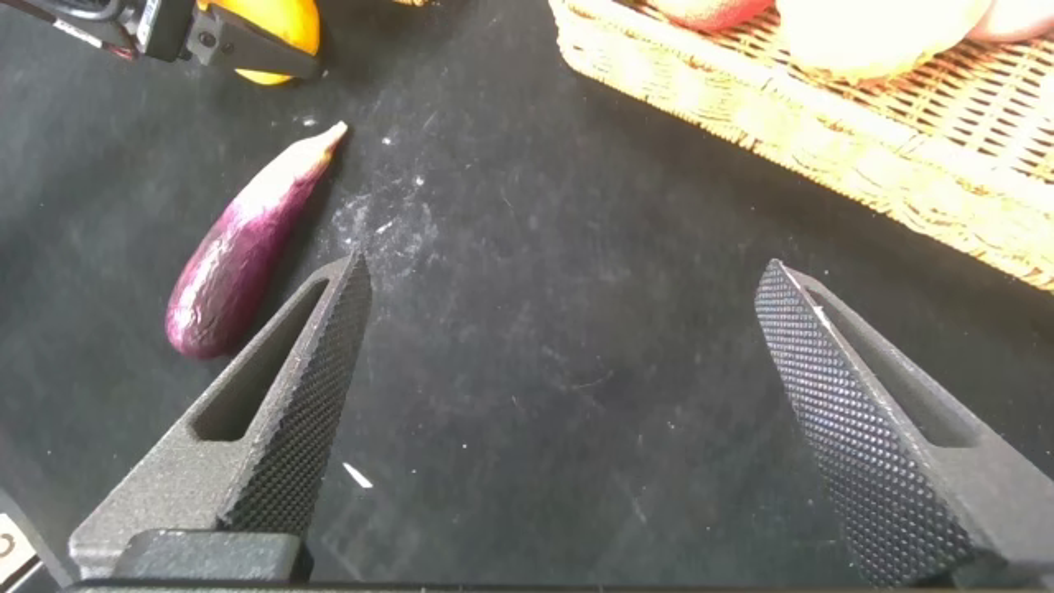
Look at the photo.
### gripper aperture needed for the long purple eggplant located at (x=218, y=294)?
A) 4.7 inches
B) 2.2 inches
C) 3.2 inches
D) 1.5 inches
D)

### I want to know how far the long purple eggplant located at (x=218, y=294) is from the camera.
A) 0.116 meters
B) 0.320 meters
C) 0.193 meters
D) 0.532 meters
B)

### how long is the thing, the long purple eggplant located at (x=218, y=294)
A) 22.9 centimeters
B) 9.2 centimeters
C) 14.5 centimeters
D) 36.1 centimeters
C)

